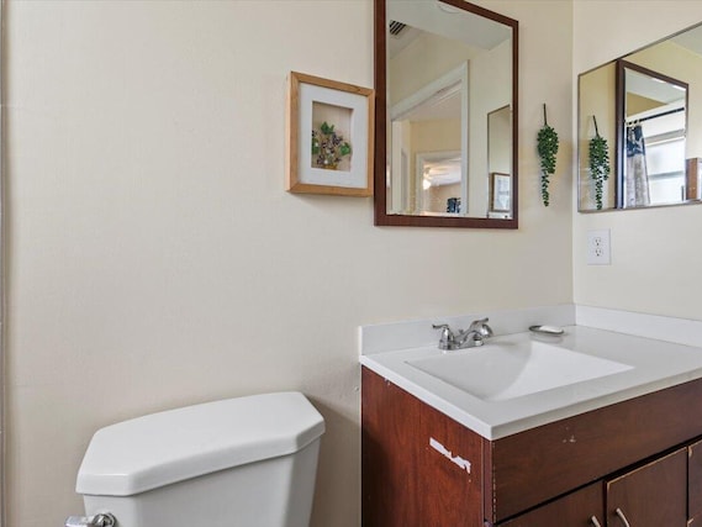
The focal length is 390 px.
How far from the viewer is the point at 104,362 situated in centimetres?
85

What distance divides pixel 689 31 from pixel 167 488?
1.74m

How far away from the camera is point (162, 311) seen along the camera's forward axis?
2.95 ft

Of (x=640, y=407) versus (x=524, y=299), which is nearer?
(x=640, y=407)

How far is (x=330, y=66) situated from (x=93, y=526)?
112cm

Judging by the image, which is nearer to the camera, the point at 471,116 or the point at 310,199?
the point at 310,199

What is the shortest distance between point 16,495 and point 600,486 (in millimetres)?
1168

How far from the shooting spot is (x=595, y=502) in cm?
77

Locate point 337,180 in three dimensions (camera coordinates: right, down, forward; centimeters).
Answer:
(-4, -22, 103)

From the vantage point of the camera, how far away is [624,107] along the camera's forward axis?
1.27 m

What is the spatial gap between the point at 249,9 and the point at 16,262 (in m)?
0.77

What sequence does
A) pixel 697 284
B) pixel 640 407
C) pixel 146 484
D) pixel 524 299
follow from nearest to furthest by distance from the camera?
pixel 146 484 → pixel 640 407 → pixel 697 284 → pixel 524 299

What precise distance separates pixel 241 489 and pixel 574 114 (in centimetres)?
160

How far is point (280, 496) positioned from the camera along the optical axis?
792mm

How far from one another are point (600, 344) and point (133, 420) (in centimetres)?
126

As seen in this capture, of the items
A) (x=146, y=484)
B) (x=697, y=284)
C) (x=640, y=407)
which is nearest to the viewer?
(x=146, y=484)

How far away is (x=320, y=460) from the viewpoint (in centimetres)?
105

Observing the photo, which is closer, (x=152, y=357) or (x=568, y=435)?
(x=568, y=435)

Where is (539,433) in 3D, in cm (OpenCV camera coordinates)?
(35, 31, 71)

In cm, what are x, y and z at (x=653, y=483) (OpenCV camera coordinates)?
(67, 49, 85)

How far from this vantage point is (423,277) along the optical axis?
1.19 metres

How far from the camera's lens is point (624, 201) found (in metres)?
1.28

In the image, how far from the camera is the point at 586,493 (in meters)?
0.76
